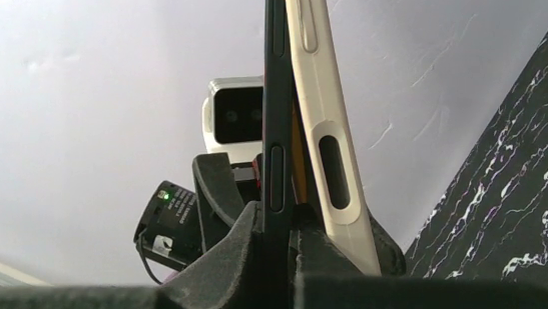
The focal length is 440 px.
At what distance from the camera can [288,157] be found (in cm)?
11.4

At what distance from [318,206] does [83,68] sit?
0.707 meters

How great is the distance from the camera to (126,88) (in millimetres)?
735

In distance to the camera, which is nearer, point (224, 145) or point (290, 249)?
point (290, 249)

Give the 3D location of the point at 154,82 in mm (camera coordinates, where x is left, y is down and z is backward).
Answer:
(195, -119, -732)

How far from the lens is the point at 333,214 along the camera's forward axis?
0.106 metres

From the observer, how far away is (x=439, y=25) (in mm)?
717

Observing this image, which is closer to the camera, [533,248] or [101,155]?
[533,248]

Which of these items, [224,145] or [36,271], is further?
[36,271]

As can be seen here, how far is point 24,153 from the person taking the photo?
757 mm

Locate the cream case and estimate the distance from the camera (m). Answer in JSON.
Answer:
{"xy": [319, 117], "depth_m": 0.108}

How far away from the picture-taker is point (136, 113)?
74.2 centimetres

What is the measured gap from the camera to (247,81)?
306 mm

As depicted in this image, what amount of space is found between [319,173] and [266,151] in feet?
0.052

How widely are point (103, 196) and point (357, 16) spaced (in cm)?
52.8

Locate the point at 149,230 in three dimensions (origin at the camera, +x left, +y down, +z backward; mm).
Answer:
(92, 57, -331)

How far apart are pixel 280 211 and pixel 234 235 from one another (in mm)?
13

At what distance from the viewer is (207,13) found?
2.336 ft
